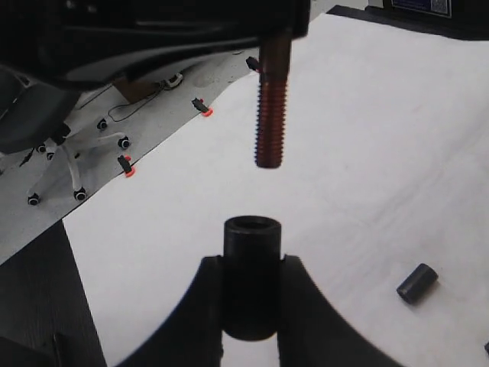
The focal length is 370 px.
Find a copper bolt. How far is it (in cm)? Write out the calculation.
Position in the image: (276, 47)
Edges: (266, 168), (276, 36)
Size in pixels = √((276 − 266)² + (168 − 36)²) = 132 px
True size ≈ 3.9 cm
Depth = focal length × true size ÷ size in pixels = 370 × 3.9 ÷ 132 = 10.9 cm
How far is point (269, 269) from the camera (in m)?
0.105
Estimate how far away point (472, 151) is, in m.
0.408
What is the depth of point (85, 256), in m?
0.551
